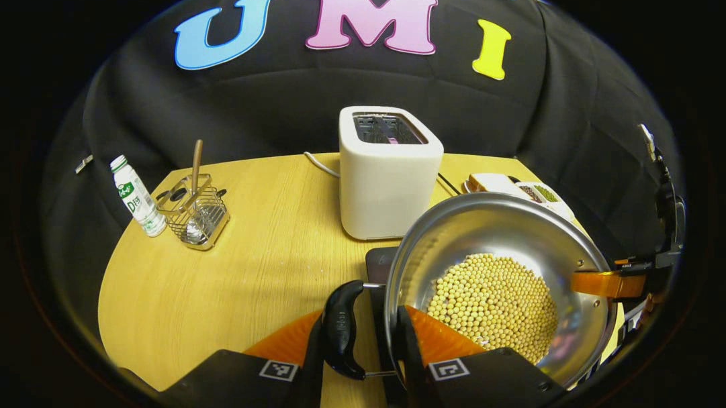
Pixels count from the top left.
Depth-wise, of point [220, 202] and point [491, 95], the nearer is point [220, 202].
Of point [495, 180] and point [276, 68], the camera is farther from point [276, 68].
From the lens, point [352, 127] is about 26.1 cm away.
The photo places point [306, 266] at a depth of 29.0 cm.
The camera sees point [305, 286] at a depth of 26.4 cm.
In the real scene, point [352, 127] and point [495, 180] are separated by 31.8 cm, point to point.
